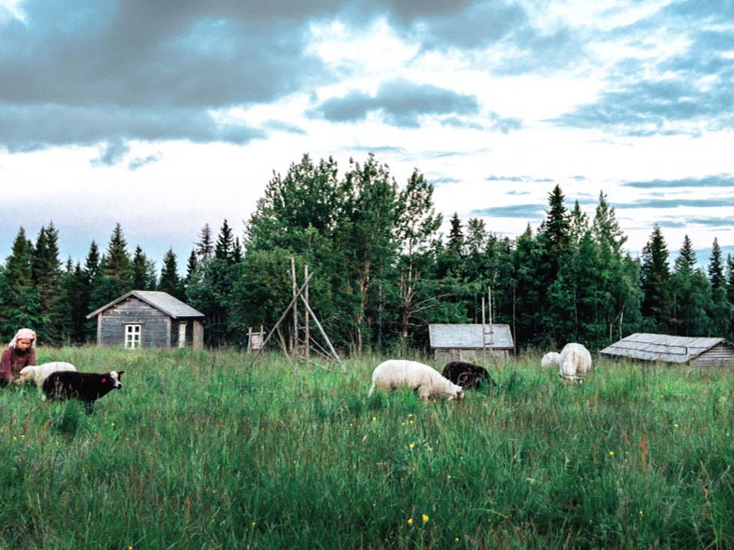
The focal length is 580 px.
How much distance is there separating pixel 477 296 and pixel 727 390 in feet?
124

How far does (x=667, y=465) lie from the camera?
5111mm

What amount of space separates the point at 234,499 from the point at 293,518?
1.90 feet

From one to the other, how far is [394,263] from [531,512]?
3966cm

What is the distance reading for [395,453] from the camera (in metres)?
5.38

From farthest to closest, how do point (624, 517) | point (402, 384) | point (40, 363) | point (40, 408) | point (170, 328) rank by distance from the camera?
point (170, 328)
point (40, 363)
point (402, 384)
point (40, 408)
point (624, 517)

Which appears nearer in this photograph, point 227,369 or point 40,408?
point 40,408

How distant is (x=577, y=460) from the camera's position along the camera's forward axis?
5079 mm

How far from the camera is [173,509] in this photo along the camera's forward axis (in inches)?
164

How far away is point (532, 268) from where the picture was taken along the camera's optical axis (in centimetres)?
4937

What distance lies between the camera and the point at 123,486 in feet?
15.8

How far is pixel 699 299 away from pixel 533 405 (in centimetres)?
6370

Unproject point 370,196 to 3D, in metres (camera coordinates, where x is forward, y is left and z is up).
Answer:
(44.59, -0.31, 6.11)

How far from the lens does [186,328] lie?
48312 millimetres

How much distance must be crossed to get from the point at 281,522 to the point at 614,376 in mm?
10122

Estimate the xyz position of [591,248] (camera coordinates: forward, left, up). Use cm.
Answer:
(4721, -1855, 219)

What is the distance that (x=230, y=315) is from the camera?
46441 mm

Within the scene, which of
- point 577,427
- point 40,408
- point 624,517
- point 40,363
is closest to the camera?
point 624,517

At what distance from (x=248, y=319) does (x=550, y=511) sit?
1156 inches

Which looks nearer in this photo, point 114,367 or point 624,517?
point 624,517

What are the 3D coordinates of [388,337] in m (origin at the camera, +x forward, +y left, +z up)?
(44.54, -1.68, -4.87)

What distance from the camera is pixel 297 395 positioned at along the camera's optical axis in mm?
9619

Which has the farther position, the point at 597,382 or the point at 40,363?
the point at 40,363
